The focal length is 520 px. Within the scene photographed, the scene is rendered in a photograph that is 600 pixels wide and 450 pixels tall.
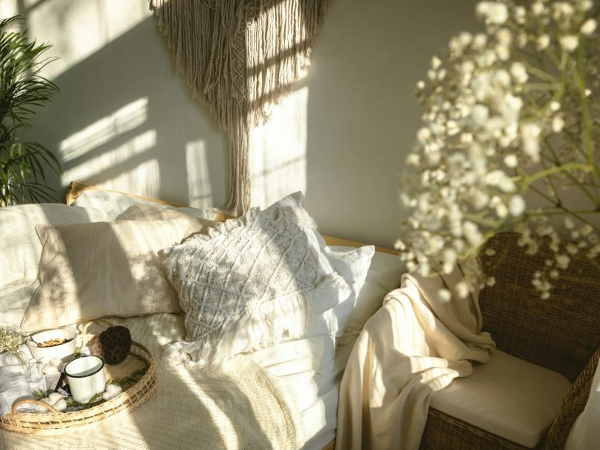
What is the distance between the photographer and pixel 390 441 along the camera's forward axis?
5.70 feet

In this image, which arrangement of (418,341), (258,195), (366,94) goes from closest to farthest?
(418,341)
(366,94)
(258,195)

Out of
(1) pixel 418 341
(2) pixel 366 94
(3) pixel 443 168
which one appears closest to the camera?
(3) pixel 443 168

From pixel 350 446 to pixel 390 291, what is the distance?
24.0 inches

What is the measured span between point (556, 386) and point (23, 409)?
1.66 m

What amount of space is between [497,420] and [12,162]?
286cm

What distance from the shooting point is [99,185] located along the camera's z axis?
3.39m

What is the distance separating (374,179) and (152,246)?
3.24ft

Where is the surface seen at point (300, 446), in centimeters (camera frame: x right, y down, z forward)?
(0, 65, 152)

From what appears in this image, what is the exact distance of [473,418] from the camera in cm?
162

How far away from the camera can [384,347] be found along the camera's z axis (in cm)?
176

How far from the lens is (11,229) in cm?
244

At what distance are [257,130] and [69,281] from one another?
1110 mm

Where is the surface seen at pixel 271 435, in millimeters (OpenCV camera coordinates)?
(-81, 601, 1487)

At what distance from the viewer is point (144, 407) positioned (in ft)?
4.97

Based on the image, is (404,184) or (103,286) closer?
(404,184)

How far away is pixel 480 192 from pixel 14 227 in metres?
2.48

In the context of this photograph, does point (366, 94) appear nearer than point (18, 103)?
Yes

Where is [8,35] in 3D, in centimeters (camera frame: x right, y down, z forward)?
(-197, -128, 358)

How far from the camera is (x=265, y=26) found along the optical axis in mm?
2397

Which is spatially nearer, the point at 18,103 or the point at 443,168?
the point at 443,168

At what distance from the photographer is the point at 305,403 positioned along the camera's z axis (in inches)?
65.7

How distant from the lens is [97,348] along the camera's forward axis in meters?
1.61
